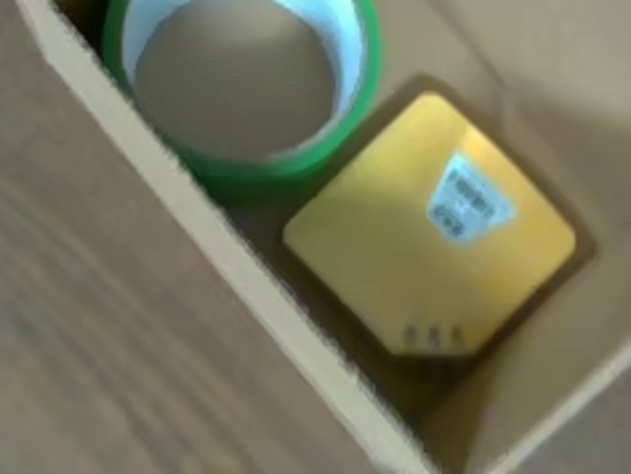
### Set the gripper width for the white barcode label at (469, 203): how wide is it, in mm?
I'd say 25 mm.

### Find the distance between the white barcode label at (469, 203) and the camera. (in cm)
Maybe 31.0 cm.

